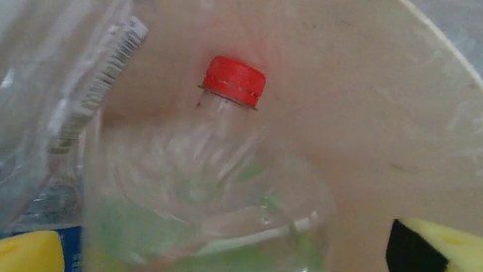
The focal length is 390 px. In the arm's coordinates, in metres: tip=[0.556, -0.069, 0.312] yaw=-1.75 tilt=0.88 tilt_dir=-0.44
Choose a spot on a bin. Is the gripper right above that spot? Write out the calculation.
Bin: at (380, 104)
Where the gripper would land: (168, 245)
Error right in the image ~ 0.074 m
Error up in the image ~ 0.052 m
Image right, in the arm's axes = (cos(yaw), sin(yaw)) = (cos(-1.75), sin(-1.75)) = (-0.178, -0.984)
Image up, in the arm's axes = (-sin(yaw), cos(yaw)) = (0.984, -0.178)
Move = error right * image right + error up * image up = 0.074 * (-0.178, -0.984) + 0.052 * (0.984, -0.178) = (0.038, -0.082) m
Target = tip + move = (0.556, -0.069) + (0.038, -0.082) = (0.594, -0.151) m
Distance to move = sqrt(0.038**2 + (-0.082)**2) = 0.090 m
Lined up (within 0.02 m)? 0.090 >= 0.02, so no
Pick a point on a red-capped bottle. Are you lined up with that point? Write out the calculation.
Red-capped bottle: at (223, 203)
Where the gripper would land: (168, 245)
Error right in the image ~ 0.027 m
Error up in the image ~ 0.020 m
Image right, in the arm's axes = (cos(yaw), sin(yaw)) = (cos(-1.75), sin(-1.75)) = (-0.178, -0.984)
Image up, in the arm's axes = (-sin(yaw), cos(yaw)) = (0.984, -0.178)
Move = error right * image right + error up * image up = 0.027 * (-0.178, -0.984) + 0.020 * (0.984, -0.178) = (0.015, -0.030) m
Target = tip + move = (0.556, -0.069) + (0.015, -0.030) = (0.571, -0.099) m
Distance to move = sqrt(0.015**2 + (-0.030)**2) = 0.034 m
Lined up (within 0.02 m)? 0.034 >= 0.02, so no
